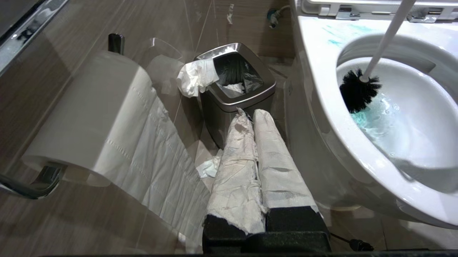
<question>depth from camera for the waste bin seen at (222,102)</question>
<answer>0.588m</answer>
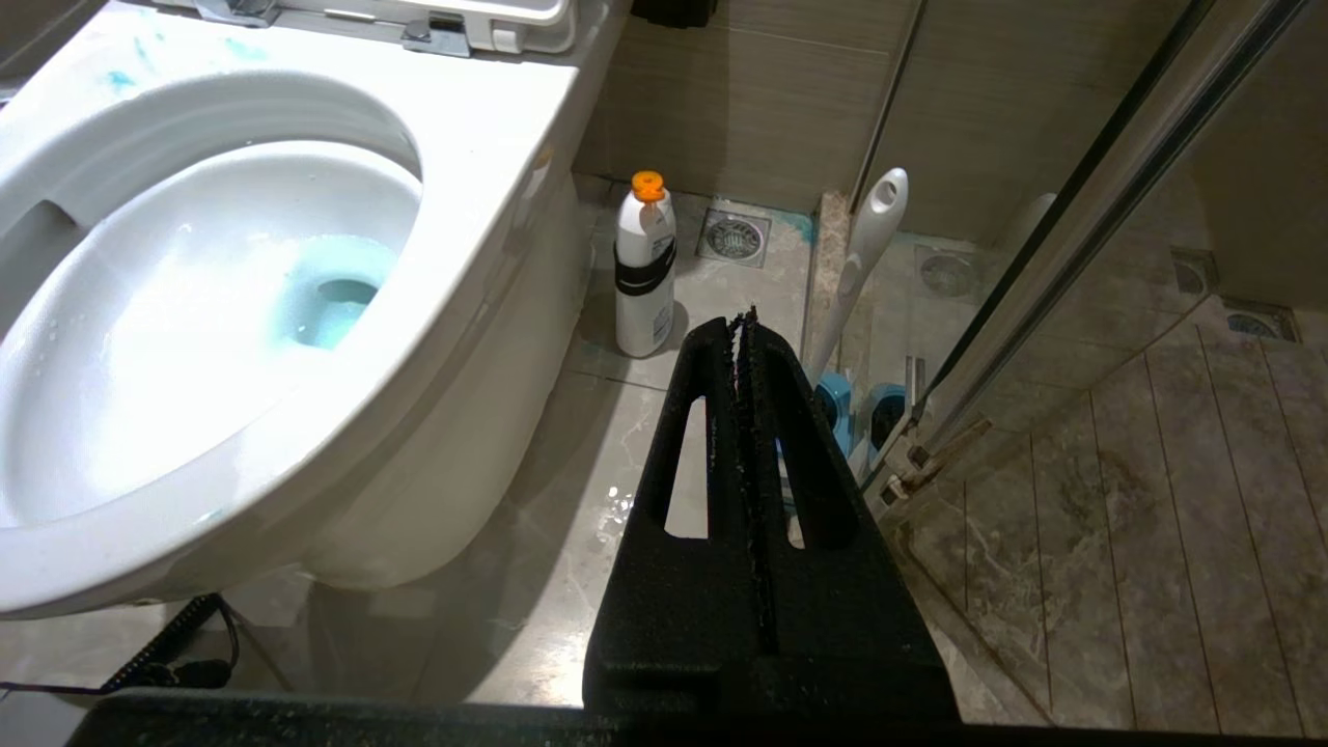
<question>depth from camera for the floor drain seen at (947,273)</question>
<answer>0.956m</answer>
